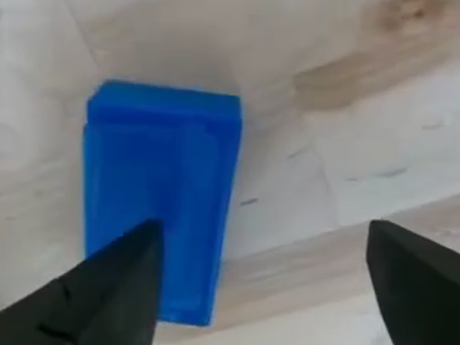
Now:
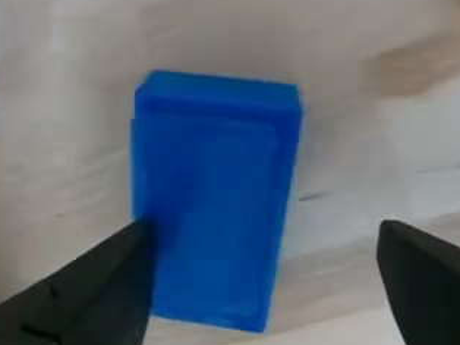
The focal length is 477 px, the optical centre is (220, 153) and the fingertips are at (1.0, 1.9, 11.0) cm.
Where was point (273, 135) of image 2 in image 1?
[217, 143]
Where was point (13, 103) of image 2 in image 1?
out of view
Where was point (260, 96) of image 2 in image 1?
[206, 106]
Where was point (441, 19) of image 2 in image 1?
[361, 40]
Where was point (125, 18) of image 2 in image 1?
[69, 31]
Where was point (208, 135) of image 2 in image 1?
[158, 142]
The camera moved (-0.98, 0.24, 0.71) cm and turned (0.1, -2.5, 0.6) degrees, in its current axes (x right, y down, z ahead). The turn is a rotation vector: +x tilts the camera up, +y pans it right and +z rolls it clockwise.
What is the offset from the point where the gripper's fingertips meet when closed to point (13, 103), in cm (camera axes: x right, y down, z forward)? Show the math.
In image 1: out of view, so can't triangulate
Depth ≈ 11.6 cm
Right of the camera = (x − centre x) × depth ÷ focal length = (13 − 220) × 11.6 ÷ 477 = -5.0 cm
Down from the camera = (y − centre y) × depth ÷ focal length = (103 − 153) × 11.6 ÷ 477 = -1.2 cm
Offset = (right, down, depth) − fingertips = (-5.0, -1.2, 11.6) − (1.0, 1.9, 11.0) = (-6.0, -3.1, 0.6) cm
If I closed now, would that point be between the fingertips? no
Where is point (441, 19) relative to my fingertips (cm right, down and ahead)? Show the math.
In image 1: (361, 40)
Lens distortion: small
With the camera's turn undone = (361, 40) rotated by (-0.1, 2.5, -0.6) degrees = (383, 38)
Shift in x = 383 − 441 = -58 px
Pixels from centre = 383 − 220 = 163 px
Depth = (focal length × move right − pixels from centre × move ahead) ÷ shift = (477 × (-0.98) − 163 × 0.71) ÷ (-58) = (-467.46 − 115.73) ÷ (-58) = -583.19 ÷ (-58) = 10.1 cm
Right of the camera = (x − centre x) × depth ÷ focal length = (441 − 220) × 10.1 ÷ 477 = 4.7 cm
Down from the camera = (y − centre y) × depth ÷ focal length = (19 − 153) × 10.1 ÷ 477 = -2.8 cm
Offset = (right, down, depth) − fingertips = (4.7, -2.8, 10.1) − (1.0, 1.9, 11.0) = (3.7, -4.7, -0.9) cm
If I closed now, would that point be between the fingertips? no
